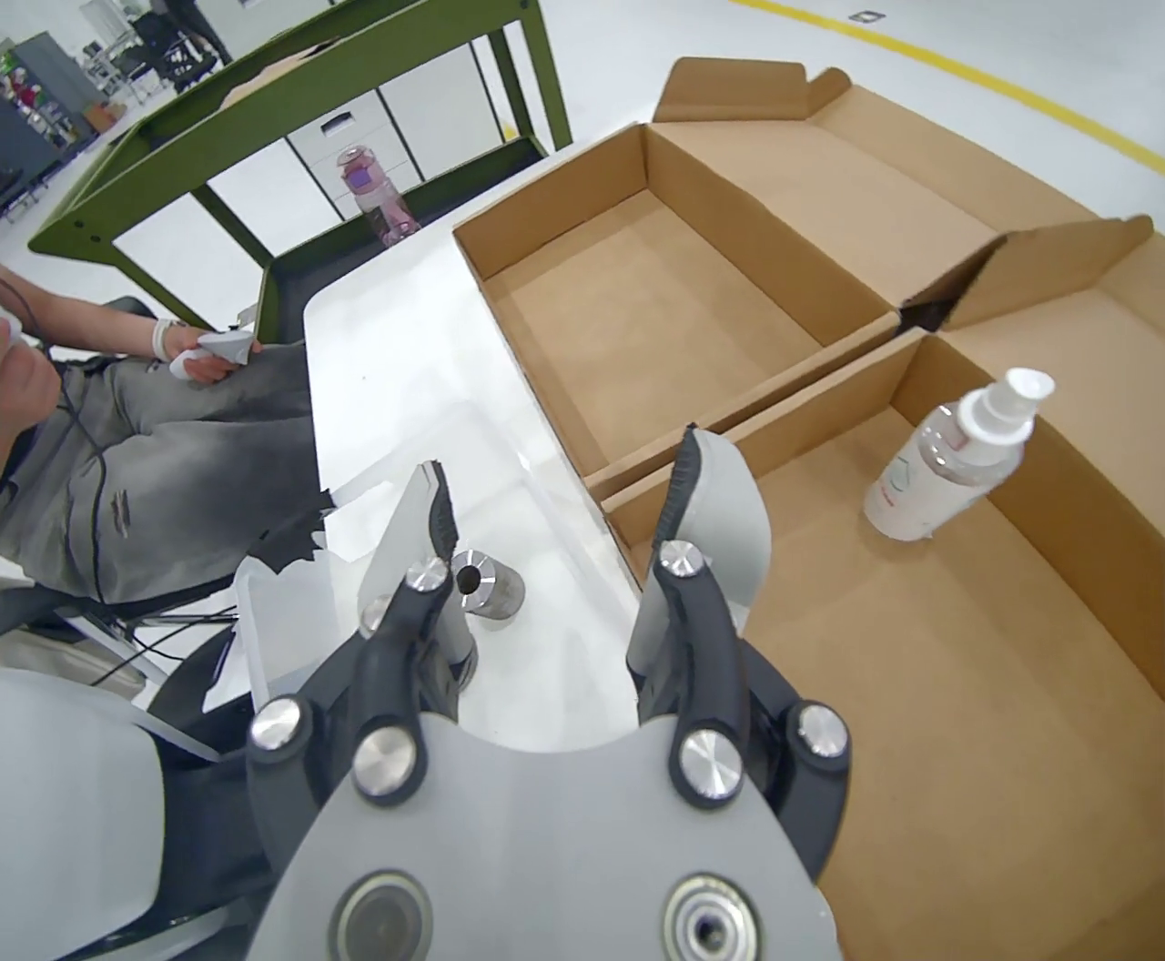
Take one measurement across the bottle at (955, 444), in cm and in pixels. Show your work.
Physical size ≈ 4.1 cm
Opposite edges: (928, 414), (994, 488)
Size in pixels = √((994 - 928)² + (488 - 414)²) = 99 px
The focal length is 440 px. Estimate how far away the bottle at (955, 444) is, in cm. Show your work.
Depth = focal length × physical size / size in pixels = 440 × 4.1 / 99 = 18.2 cm
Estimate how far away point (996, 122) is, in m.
1.156
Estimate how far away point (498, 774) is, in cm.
5.7
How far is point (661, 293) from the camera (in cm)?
38.4
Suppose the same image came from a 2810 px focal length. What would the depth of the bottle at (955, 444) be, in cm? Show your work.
Depth = focal length × physical size / size in pixels = 2810 × 4.1 / 99 = 116.4 cm
